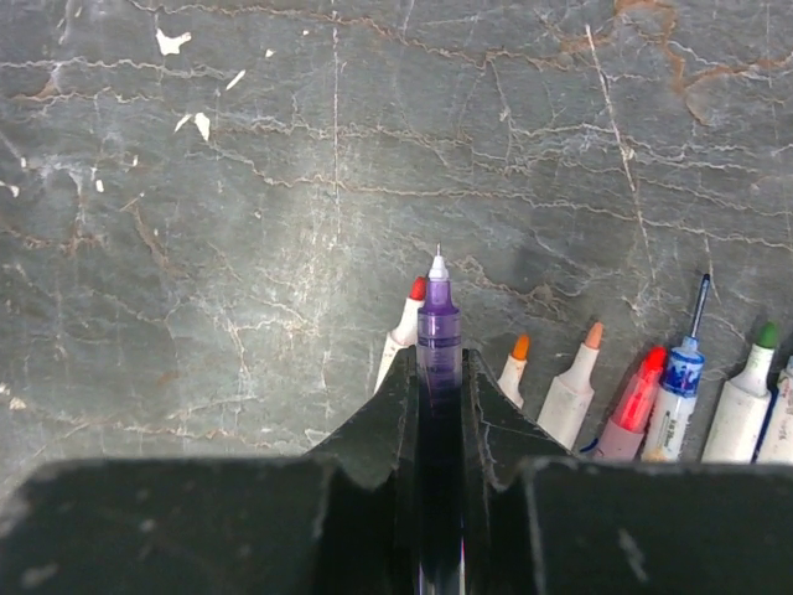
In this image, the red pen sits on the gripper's right.
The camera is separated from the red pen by 6.3 inches.
